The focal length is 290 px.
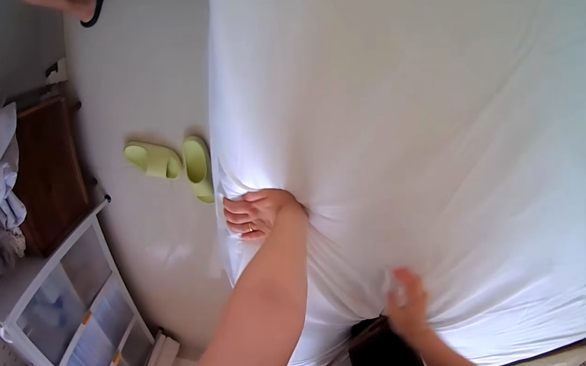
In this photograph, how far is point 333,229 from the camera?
1.584ft

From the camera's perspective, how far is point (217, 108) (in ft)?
1.388

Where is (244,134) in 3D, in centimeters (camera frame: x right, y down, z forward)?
(-7.1, -7.1, 40.6)

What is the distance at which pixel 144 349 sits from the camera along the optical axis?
1464 mm

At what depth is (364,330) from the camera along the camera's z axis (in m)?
0.678

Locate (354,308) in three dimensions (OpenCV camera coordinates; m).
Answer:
(0.139, 0.286, 0.594)

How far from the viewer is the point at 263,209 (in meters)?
0.502

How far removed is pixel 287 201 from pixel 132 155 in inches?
31.08

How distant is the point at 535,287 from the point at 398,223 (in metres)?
0.506

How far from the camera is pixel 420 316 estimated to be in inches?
17.59

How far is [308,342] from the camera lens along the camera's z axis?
25.01 inches

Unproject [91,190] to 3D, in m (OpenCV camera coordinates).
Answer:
(-0.925, 0.001, 1.065)

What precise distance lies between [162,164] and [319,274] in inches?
29.57

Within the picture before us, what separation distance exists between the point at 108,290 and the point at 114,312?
13.4cm

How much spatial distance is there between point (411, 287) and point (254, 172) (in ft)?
1.140

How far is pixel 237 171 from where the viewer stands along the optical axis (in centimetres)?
45.2

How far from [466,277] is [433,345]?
178mm

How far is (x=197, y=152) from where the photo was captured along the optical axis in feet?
3.245
